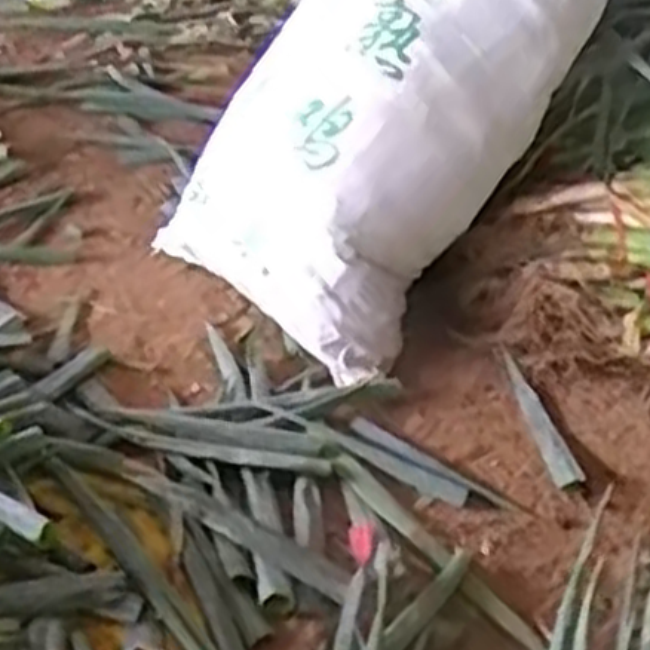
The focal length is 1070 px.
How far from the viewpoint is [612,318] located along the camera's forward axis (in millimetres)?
1403

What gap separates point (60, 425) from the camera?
1.169 m

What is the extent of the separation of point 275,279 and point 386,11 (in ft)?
1.184

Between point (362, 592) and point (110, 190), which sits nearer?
point (362, 592)

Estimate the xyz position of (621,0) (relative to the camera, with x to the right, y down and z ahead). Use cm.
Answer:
(42.0, -46.0, 150.8)

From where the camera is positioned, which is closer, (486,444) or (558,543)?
(558,543)

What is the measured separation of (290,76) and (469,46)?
0.228 m

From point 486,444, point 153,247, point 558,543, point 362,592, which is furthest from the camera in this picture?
point 153,247

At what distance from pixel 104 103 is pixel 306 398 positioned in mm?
985

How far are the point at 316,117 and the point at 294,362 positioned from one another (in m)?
0.312

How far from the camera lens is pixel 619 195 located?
1.500 metres

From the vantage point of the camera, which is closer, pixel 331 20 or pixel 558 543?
pixel 558 543

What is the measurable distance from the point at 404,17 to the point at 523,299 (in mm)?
397

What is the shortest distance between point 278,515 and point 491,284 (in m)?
0.506

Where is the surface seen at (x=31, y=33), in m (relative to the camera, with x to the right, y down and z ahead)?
(-0.703, -0.699, 2.496)

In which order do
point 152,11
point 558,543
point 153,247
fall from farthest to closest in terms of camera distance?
1. point 152,11
2. point 153,247
3. point 558,543

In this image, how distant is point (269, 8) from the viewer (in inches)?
107.58

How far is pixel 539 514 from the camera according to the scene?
1178 mm

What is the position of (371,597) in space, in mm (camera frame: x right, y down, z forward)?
(43, 253, 1011)

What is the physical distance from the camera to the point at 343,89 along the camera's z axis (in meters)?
1.316

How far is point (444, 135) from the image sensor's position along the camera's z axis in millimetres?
1321

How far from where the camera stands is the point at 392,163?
51.51 inches

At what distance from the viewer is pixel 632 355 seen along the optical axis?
1.402 meters
